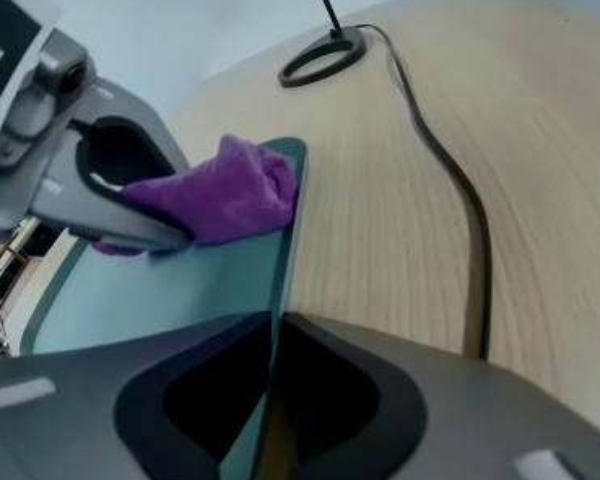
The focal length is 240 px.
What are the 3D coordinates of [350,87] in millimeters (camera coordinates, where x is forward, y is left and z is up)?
(236, -58, 167)

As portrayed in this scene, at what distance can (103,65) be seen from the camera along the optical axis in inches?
27.62

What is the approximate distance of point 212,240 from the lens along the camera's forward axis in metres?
0.158

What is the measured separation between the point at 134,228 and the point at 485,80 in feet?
0.921

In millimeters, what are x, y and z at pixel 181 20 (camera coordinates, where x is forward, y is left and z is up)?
(571, 401, 730)

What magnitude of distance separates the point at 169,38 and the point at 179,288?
3.129ft

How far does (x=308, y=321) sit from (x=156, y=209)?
0.356 feet

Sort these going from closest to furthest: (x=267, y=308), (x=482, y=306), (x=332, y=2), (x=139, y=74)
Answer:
(x=482, y=306), (x=267, y=308), (x=332, y=2), (x=139, y=74)

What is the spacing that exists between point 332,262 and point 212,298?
0.079 m

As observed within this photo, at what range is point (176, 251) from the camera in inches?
7.18

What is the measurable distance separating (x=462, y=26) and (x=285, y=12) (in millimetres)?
577

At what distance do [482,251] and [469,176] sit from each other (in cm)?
4.7

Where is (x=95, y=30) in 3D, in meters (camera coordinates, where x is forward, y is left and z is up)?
(0.572, 0.833, 0.814)

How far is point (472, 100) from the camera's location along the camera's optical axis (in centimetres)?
14.6

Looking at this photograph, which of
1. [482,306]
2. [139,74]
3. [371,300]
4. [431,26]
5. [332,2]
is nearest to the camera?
[482,306]

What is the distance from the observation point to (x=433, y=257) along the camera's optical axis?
106 mm

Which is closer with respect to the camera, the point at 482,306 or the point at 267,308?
the point at 482,306

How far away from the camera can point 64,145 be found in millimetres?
88

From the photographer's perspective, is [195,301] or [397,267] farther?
[195,301]

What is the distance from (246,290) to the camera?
0.145m

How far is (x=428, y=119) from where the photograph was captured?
0.511 ft

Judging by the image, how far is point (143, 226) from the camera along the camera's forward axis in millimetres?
128
